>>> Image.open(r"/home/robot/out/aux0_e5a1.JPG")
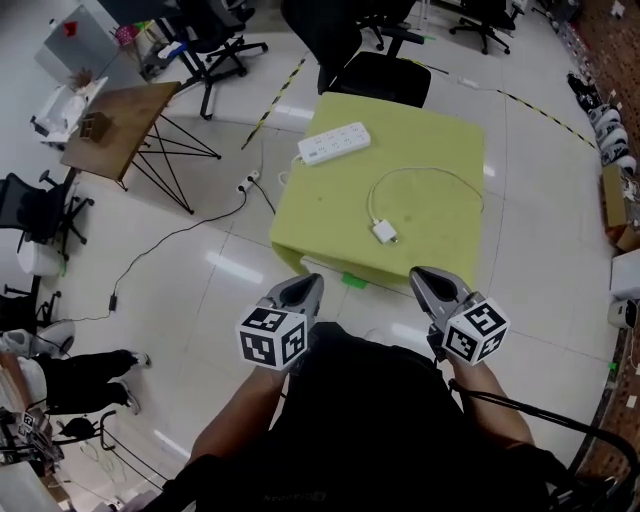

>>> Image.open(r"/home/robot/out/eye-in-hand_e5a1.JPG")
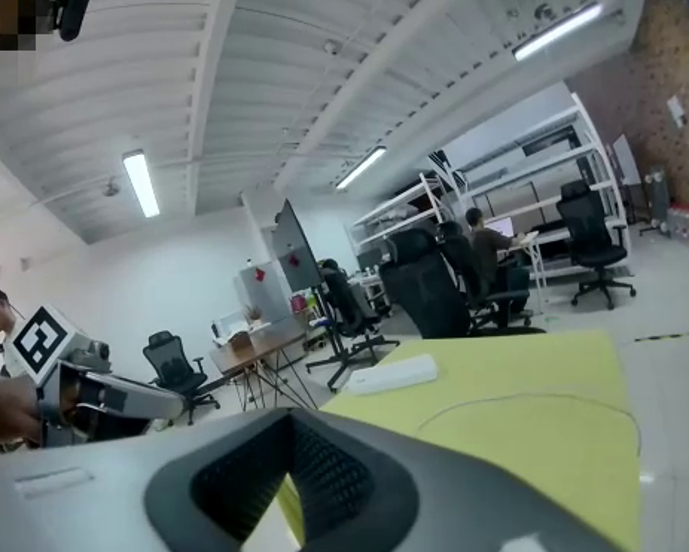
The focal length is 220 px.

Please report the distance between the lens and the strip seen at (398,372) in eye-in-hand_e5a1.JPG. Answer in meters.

about 0.53 m

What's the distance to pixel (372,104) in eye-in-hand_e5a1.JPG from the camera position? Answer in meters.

about 2.67 m

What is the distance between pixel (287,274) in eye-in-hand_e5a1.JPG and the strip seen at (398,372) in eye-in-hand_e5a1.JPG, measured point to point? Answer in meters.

about 2.17 m

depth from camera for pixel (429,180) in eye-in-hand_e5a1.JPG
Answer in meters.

about 3.52 m

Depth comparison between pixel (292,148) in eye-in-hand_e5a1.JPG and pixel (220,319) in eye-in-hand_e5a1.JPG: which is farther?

pixel (292,148) in eye-in-hand_e5a1.JPG

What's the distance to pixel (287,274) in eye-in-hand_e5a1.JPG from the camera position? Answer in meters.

about 2.54 m

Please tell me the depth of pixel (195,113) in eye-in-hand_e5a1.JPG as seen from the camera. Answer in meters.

about 1.41 m

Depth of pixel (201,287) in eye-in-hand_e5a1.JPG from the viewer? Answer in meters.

about 2.81 m

